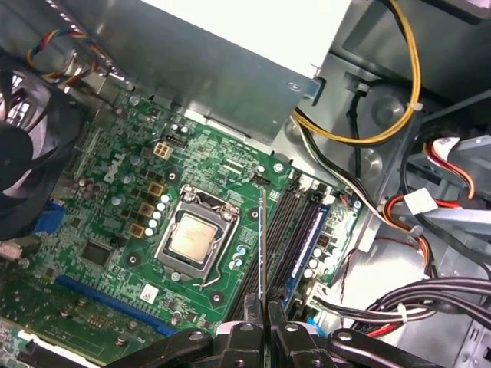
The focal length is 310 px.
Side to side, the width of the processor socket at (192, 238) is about 5 centimetres.
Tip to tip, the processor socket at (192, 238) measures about 7 centimetres.
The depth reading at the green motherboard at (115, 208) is 25 centimetres.
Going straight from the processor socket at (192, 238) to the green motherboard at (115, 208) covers 7 centimetres.
